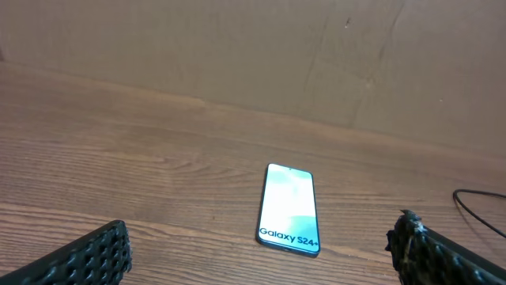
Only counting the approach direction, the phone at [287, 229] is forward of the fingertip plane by 157 millimetres.
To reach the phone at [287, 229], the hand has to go right.
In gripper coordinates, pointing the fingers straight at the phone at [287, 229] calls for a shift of 40 millimetres right and 153 millimetres down.
